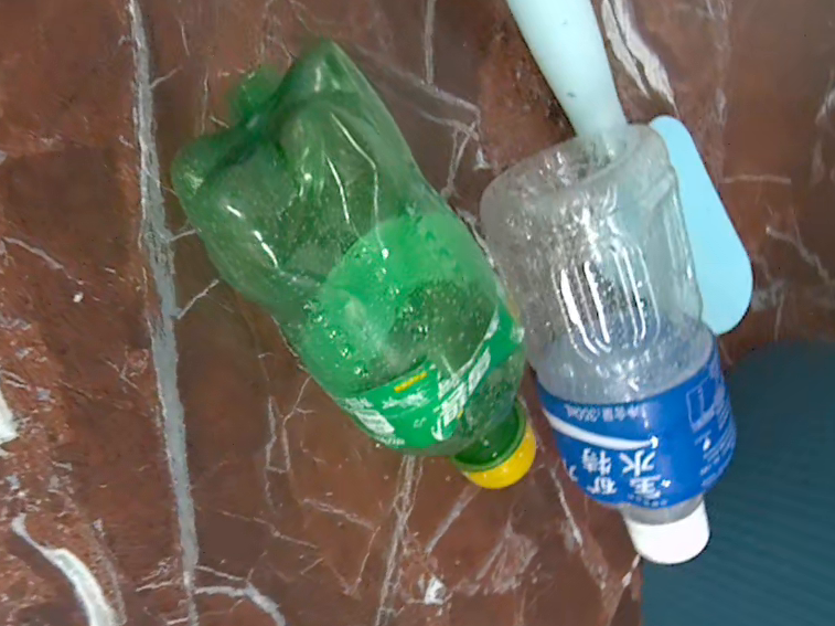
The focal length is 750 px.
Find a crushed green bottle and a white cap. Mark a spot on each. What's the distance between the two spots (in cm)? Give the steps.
Crushed green bottle: at (318, 214), depth ≈ 17.7 cm
White cap: at (671, 541), depth ≈ 29.9 cm
Offset in the image plane ≈ 17.4 cm
Depth offset = 29.9 − 17.7 = 12.2 cm
Distance = √(offset in the image plane² + depth offset²) = √(17.4² + 12.2²) = 21.3 cm
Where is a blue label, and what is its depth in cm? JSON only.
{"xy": [649, 454], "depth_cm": 26.3}
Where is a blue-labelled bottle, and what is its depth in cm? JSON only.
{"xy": [582, 214], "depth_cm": 23.2}
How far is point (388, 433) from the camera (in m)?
0.225
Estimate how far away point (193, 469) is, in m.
0.235
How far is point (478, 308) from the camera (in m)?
0.210
